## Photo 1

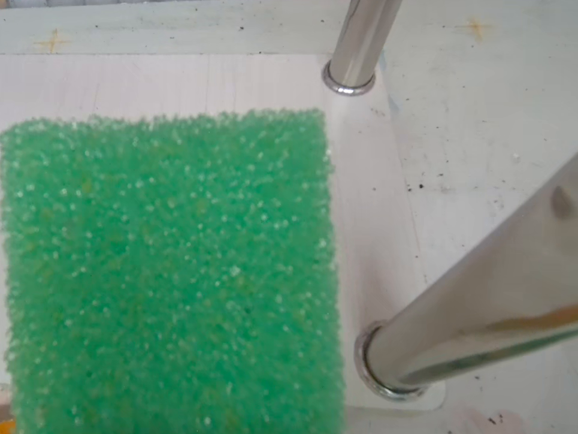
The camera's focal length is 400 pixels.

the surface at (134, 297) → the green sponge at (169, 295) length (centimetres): 0.7
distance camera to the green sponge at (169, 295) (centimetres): 7.2
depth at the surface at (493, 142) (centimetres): 35.1
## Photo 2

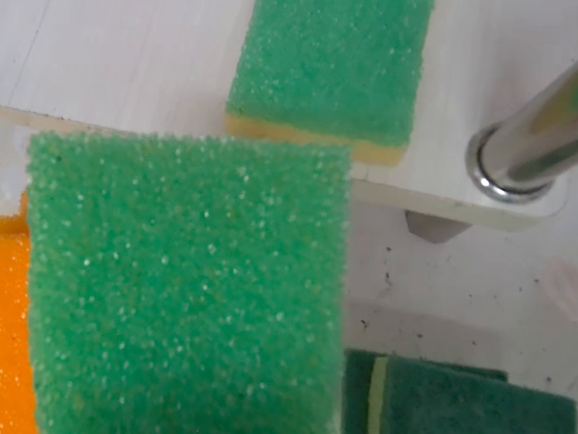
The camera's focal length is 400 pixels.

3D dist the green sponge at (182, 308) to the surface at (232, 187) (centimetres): 2.4
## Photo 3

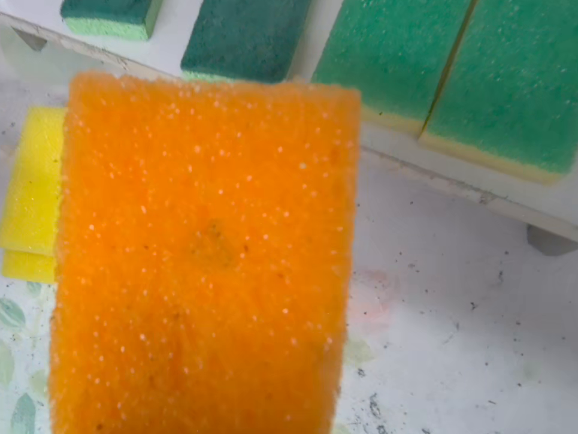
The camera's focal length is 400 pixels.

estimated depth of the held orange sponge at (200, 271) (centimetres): 8.5
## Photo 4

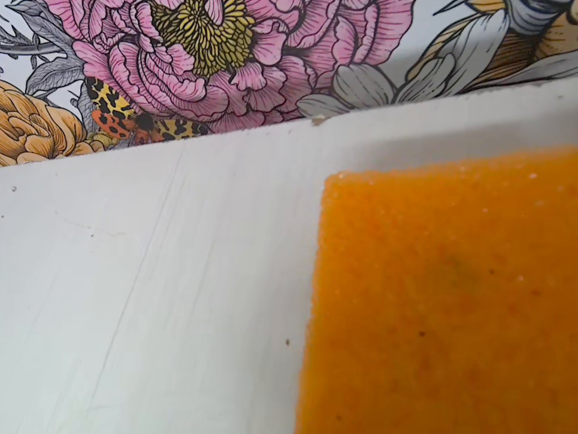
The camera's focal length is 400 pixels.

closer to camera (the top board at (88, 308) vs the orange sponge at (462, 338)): orange sponge
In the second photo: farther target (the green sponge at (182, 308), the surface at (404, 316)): surface at (404, 316)
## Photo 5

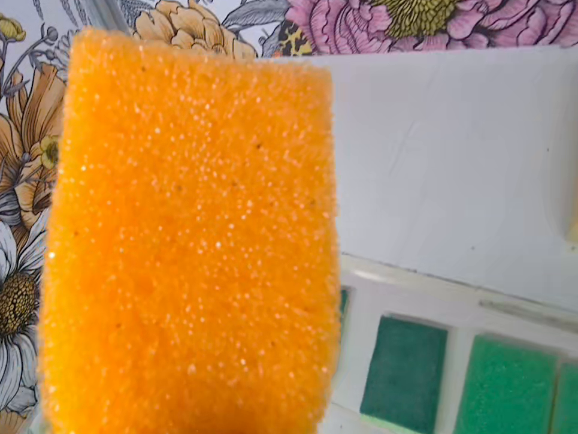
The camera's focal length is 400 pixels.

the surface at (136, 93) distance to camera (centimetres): 7.9
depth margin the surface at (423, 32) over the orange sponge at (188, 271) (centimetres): 49.8
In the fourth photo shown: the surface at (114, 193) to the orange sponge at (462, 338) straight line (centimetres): 17.7
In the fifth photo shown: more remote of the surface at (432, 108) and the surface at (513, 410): surface at (513, 410)
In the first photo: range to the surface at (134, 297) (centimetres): 7.1
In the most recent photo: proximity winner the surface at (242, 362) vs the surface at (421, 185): surface at (242, 362)
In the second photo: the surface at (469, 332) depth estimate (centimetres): 22.8
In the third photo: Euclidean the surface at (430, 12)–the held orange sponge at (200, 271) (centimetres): 23.6
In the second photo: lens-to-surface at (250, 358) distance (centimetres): 7.6
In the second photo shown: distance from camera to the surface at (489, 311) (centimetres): 23.3
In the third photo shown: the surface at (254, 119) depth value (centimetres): 9.1
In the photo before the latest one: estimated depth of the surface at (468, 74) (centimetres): 40.6
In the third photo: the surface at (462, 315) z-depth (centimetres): 30.6
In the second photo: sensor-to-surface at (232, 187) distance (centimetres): 7.9
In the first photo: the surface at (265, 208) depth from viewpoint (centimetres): 8.0
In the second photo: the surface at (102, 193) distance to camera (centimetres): 7.1
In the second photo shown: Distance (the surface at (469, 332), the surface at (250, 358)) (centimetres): 18.1
